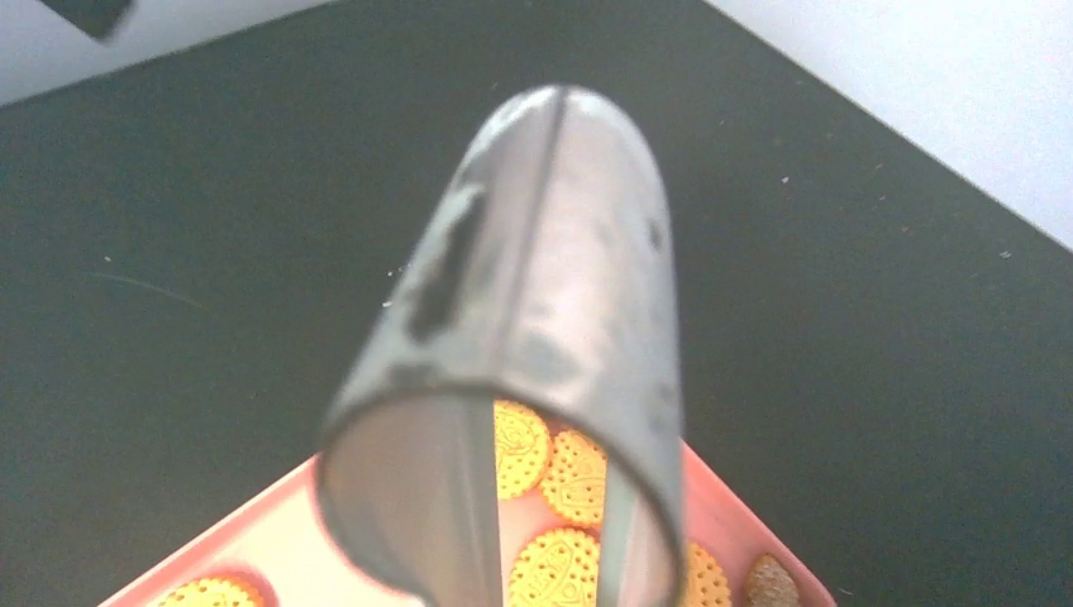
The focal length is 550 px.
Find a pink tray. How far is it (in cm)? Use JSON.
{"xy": [266, 544], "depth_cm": 24.0}
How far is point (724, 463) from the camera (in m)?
0.280
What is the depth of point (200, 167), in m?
0.353
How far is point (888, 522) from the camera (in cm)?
27.1
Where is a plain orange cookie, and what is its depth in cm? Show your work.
Position in the image: (575, 479)
Edges: (569, 521), (578, 433)
Apparent size = sqrt((578 - 569)^2 + (521 - 433)^2) = 88 px
Actual size: about 4.1 cm
Distance = focal length * actual size / apparent size = 550 * 4.1 / 88 = 25.6 cm
